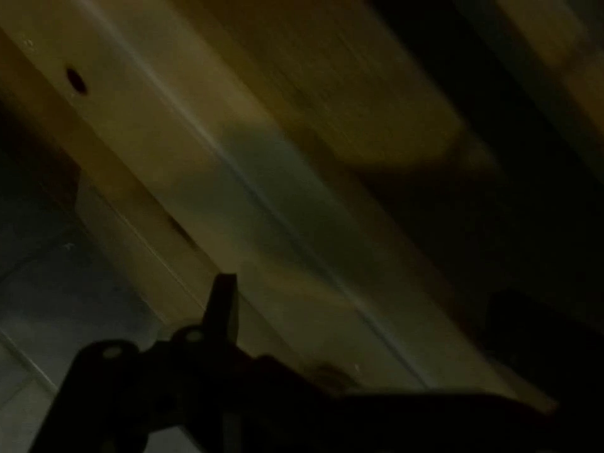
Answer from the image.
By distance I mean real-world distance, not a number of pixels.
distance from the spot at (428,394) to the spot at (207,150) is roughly 11.6 cm
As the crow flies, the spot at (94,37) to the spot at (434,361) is 17.4 cm.
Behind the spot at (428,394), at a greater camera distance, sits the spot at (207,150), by 7.4 cm.
